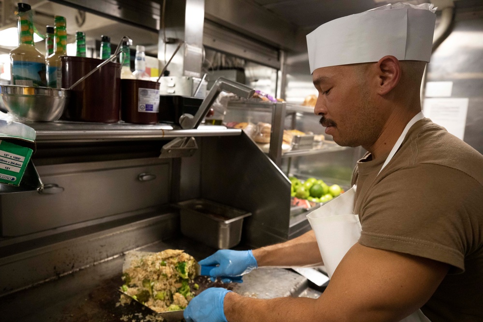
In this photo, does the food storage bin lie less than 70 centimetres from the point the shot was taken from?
No
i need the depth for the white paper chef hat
84.2 centimetres
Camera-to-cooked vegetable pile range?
112.3 centimetres
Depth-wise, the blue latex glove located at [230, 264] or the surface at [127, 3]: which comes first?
The blue latex glove located at [230, 264]
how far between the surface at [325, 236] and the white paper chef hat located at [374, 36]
43.3 centimetres
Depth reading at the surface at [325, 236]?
91.9 centimetres
